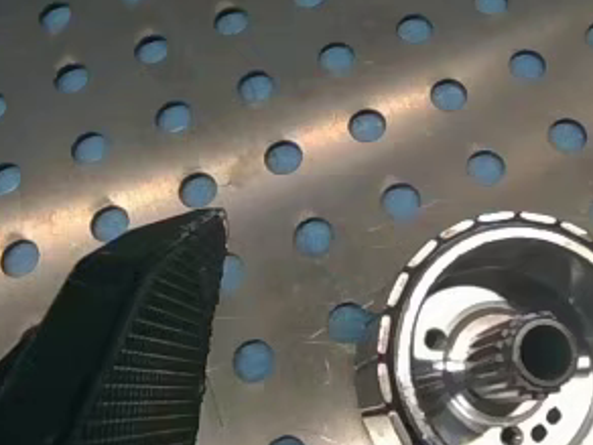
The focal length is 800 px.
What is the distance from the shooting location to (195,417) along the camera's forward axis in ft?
0.313

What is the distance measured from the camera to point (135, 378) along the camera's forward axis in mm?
77

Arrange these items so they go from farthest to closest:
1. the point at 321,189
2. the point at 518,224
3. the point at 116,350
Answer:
1. the point at 321,189
2. the point at 518,224
3. the point at 116,350

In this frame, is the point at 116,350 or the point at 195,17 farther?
the point at 195,17

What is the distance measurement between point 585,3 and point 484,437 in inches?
4.14

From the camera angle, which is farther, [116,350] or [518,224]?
[518,224]

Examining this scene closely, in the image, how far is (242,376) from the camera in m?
0.160

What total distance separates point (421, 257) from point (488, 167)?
0.041m

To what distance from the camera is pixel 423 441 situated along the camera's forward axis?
127 millimetres

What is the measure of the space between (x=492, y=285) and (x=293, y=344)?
43 millimetres

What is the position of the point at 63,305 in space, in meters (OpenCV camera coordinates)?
(-0.021, 0.007, 0.077)

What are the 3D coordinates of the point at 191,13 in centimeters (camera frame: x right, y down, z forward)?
(-2.4, -4.9, 18.8)

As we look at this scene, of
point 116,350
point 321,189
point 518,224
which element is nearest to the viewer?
point 116,350

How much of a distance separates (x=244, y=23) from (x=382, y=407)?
9.5 cm

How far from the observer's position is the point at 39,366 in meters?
0.070

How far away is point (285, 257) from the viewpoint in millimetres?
167

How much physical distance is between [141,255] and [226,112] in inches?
3.91

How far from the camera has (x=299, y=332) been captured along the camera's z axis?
0.161 meters

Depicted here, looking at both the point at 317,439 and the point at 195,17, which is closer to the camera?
the point at 317,439

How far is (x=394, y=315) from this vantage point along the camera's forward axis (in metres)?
0.136

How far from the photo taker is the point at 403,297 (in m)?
0.136

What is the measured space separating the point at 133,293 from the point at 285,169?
0.098 meters

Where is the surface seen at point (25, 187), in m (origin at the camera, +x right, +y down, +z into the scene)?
(-0.057, -0.008, 0.177)
